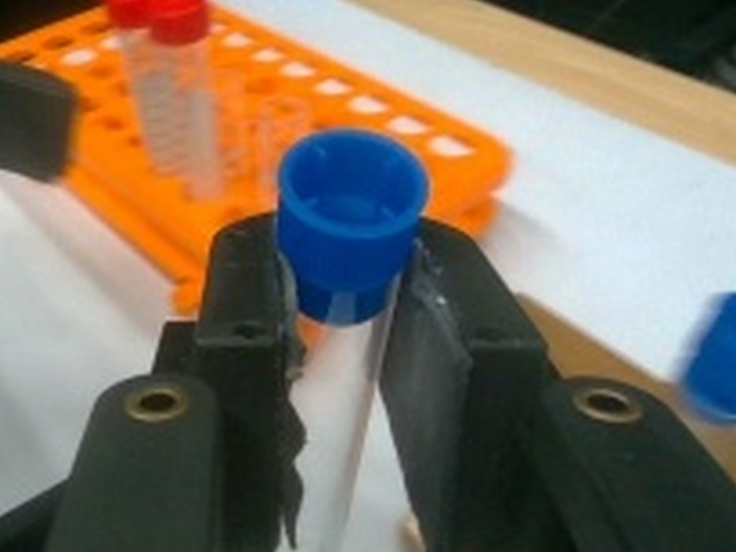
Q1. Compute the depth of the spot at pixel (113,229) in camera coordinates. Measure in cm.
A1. Estimated at 34.3 centimetres.

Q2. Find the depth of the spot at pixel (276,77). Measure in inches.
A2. It's about 13.9 inches away.

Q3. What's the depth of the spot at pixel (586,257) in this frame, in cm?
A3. Its depth is about 33.7 centimetres.

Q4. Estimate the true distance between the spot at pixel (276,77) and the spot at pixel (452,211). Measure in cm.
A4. My estimate is 11.5 centimetres.

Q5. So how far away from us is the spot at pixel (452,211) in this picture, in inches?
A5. 11.5 inches.

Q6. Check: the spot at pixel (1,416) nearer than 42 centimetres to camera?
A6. Yep.

